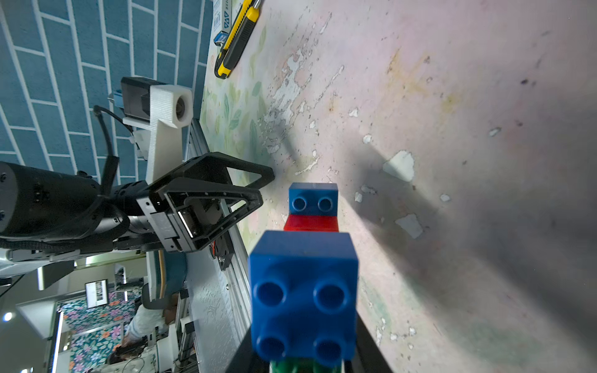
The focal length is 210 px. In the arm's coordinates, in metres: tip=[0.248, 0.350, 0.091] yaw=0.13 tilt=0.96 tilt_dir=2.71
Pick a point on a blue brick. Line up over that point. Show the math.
Blue brick: at (303, 266)
Going straight down, the gripper lands at: (388, 271)
Offset right in the image ≈ 0.024 m, ignoring height (the point only appears left of the landing spot because of the viewpoint)
Offset up in the image ≈ 0.030 m
Image right, in the arm's axes = (cos(yaw), sin(yaw)) = (cos(0.13), sin(0.13)) = (0.992, 0.130)
Image up, in the arm's axes = (-sin(yaw), cos(yaw)) = (-0.130, 0.992)
Move = offset right · image right + offset up · image up = 0.024 · (0.992, 0.130) + 0.030 · (-0.130, 0.992) = (0.020, 0.033) m
Target = tip + move = (0.248, 0.350) + (0.020, 0.033) = (0.268, 0.383) m
Distance to move = √(0.020² + 0.033²) = 0.039 m
Lined up before the move (within 0.02 m)? 0.039 ≥ 0.02, so no
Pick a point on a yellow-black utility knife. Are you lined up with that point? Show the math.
Yellow-black utility knife: at (233, 48)
Going straight down, the gripper lands at: (388, 271)
Offset right in the image ≈ -0.224 m
Offset up in the image ≈ 0.239 m
Image right, in the arm's axes = (cos(yaw), sin(yaw)) = (cos(0.13), sin(0.13)) = (0.992, 0.130)
Image up, in the arm's axes = (-sin(yaw), cos(yaw)) = (-0.130, 0.992)
Move = offset right · image right + offset up · image up = -0.224 · (0.992, 0.130) + 0.239 · (-0.130, 0.992) = (-0.253, 0.208) m
Target = tip + move = (0.248, 0.350) + (-0.253, 0.208) = (-0.005, 0.558) m
Distance to move = √((-0.253)² + 0.208²) = 0.328 m
Lined up (within 0.02 m)? 0.328 ≥ 0.02, so no
